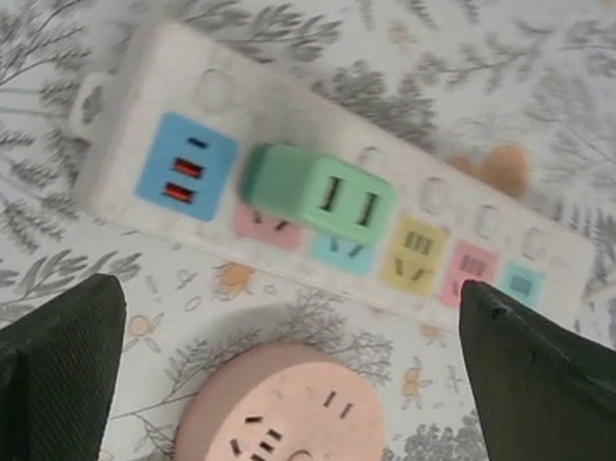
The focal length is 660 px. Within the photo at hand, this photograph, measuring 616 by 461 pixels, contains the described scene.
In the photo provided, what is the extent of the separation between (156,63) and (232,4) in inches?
2.44

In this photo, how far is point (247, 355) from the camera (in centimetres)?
31.0

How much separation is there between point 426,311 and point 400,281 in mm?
25

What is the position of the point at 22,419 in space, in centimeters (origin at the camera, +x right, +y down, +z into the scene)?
(-4.1, 2.7, 9.4)

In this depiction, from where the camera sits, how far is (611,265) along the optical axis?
473 millimetres

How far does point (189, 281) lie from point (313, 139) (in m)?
0.08

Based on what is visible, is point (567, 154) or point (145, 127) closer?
point (145, 127)

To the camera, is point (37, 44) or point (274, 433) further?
point (274, 433)

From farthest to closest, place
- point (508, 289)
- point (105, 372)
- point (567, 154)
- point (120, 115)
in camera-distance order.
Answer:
point (567, 154)
point (508, 289)
point (120, 115)
point (105, 372)

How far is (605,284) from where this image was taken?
47.1 cm

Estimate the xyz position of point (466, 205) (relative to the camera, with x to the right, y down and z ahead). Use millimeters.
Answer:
(80, -13, 337)

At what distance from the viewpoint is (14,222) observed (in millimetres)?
247

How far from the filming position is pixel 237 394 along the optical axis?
287 mm

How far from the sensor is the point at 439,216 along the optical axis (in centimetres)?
32.8

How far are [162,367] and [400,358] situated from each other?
14.1 cm

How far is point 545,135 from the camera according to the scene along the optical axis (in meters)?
0.41

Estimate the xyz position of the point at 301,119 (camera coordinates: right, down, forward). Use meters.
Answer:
(-0.003, -0.046, 0.274)

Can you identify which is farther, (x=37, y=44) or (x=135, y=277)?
(x=135, y=277)

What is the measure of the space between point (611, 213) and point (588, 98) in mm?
86

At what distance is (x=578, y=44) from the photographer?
0.41 metres

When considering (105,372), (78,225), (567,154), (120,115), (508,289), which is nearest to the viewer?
(105,372)

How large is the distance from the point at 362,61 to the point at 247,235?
0.370ft

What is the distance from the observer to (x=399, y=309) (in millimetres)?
324
